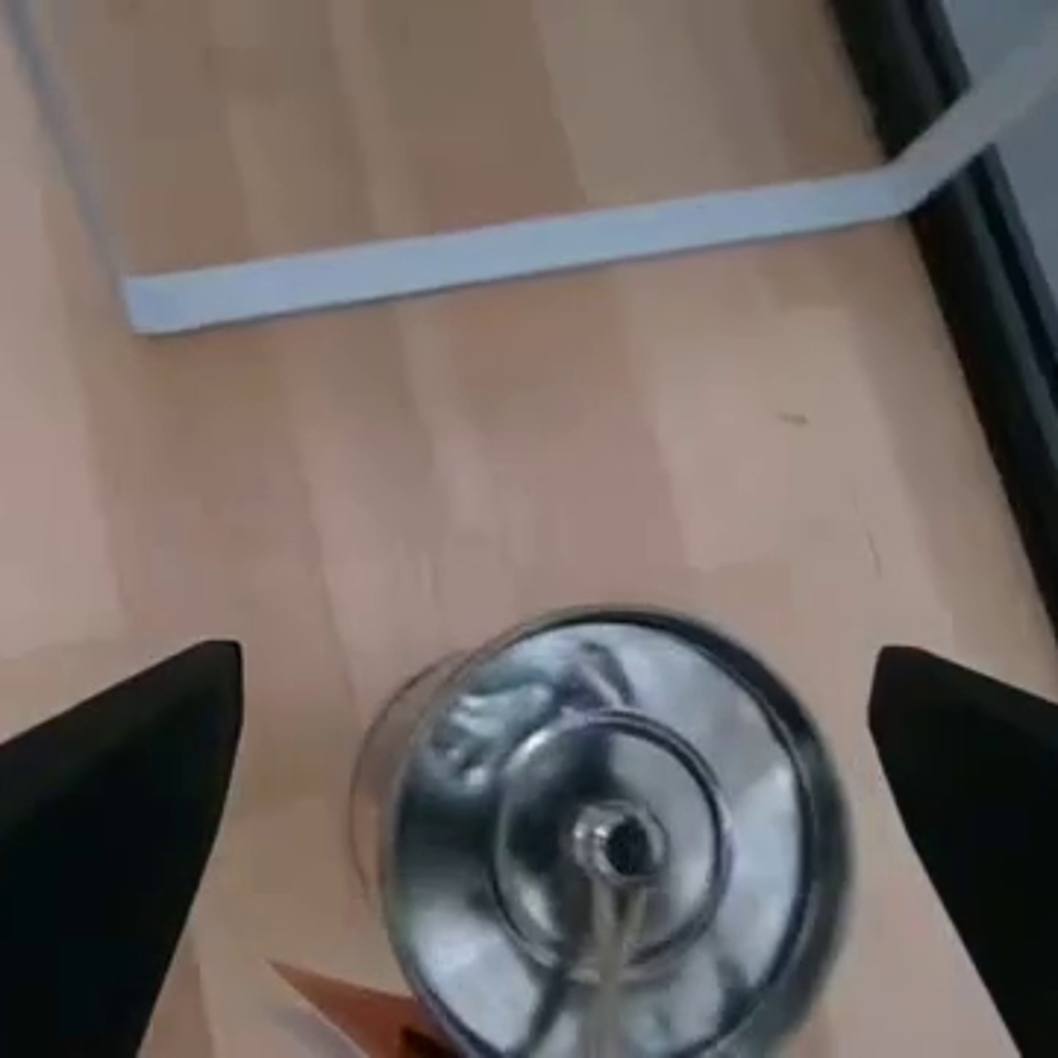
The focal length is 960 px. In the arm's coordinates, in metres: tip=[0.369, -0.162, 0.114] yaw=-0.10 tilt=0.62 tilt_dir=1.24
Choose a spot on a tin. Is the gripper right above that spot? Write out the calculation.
Tin: pixel (606, 830)
Going straight down, the gripper lands at: (507, 706)
Offset right in the picture ≈ 0.015 m
Offset up in the picture ≈ -0.019 m
Picture right, in the arm's axes = (cos(yaw), sin(yaw)) = (cos(-0.10), sin(-0.10)) = (0.995, -0.100)
Picture up, in the arm's axes = (-sin(yaw), cos(yaw)) = (0.100, 0.995)
Move = offset right * picture right + offset up * picture up = 0.015 * (0.995, -0.100) + (-0.019) * (0.100, 0.995) = (0.013, -0.020) m
Target = tip + move = (0.369, -0.162) + (0.013, -0.020) = (0.382, -0.182) m
Distance to move = sqrt(0.013^2 + (-0.020)^2) = 0.024 m
Lined up (within 0.02 m)? 0.024 >= 0.02, so no
